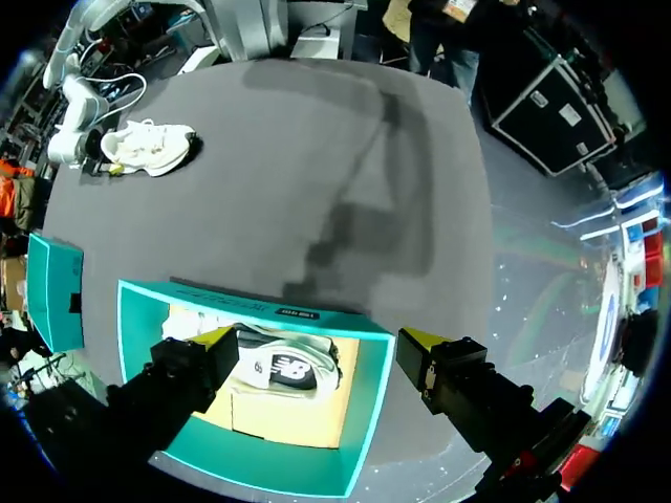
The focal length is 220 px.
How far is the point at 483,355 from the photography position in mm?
62

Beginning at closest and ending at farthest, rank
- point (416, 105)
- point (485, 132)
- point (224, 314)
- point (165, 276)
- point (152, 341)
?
point (224, 314) < point (152, 341) < point (165, 276) < point (416, 105) < point (485, 132)

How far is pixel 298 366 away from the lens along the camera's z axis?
11.52 inches

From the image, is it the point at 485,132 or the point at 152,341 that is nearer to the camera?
the point at 152,341

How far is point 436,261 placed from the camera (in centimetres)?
37.3

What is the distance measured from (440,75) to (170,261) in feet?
7.54

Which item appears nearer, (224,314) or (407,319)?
(224,314)

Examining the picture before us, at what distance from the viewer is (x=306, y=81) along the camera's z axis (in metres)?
0.42

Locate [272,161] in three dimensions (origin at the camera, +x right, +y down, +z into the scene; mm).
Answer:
(-104, -167, 386)

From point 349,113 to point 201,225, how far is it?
375mm

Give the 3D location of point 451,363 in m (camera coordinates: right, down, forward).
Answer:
(0.043, 0.039, 0.061)

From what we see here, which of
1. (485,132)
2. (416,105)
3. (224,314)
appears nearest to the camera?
(224,314)

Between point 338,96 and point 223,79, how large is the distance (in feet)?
1.07

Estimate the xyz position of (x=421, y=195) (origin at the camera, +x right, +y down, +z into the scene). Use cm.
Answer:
(18.0, -10.6, 38.9)

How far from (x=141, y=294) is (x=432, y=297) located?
501 mm

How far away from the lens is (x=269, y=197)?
376mm

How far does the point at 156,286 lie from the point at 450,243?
506 millimetres

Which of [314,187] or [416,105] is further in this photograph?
[416,105]

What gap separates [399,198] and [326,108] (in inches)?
9.85

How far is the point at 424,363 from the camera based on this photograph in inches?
3.05

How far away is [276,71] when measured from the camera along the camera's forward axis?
0.42m

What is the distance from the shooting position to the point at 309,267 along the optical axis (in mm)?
362

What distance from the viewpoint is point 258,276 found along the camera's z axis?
0.36 meters
